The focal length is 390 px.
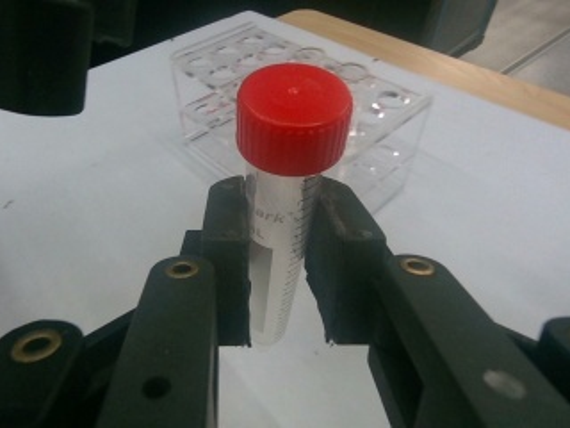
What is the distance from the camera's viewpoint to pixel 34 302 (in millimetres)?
208

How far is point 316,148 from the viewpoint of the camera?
0.070 meters

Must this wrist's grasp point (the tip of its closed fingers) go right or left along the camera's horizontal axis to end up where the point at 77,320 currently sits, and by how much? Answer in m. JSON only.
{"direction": "left", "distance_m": 0.112}

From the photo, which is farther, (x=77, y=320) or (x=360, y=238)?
(x=77, y=320)

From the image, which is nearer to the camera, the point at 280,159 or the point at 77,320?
the point at 280,159

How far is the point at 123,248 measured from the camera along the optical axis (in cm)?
23.7

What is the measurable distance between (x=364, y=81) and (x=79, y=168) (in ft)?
0.714

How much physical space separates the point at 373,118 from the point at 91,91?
0.949 feet

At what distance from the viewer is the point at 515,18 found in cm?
226.5

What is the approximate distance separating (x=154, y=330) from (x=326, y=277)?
0.135ft

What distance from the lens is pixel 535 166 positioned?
30.1 cm

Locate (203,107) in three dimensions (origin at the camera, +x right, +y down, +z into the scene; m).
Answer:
(-0.061, -0.079, 0.284)

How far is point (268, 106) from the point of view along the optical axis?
68 mm

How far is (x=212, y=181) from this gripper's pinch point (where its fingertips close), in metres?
0.181

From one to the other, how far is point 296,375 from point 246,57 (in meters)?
0.204

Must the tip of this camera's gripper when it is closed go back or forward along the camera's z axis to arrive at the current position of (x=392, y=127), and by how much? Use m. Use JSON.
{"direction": "forward", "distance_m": 0.098}

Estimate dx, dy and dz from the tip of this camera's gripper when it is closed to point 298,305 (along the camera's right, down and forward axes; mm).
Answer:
(9, 44, 103)

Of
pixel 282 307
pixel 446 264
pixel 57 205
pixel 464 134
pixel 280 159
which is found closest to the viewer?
pixel 280 159

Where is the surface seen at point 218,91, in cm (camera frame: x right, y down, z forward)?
(-4.2, -7.7, 24.1)

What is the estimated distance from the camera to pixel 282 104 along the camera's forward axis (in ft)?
0.223

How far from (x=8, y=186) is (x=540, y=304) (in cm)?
35.5

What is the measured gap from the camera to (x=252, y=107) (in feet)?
0.221

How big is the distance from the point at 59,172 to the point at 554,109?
44.9 cm

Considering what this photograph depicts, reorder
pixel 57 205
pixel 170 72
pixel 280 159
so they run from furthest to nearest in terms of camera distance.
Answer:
pixel 170 72 → pixel 57 205 → pixel 280 159

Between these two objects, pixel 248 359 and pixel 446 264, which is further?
pixel 446 264

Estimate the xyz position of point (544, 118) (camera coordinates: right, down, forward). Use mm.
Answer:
(240, -89, 382)

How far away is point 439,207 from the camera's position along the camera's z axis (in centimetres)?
27.0
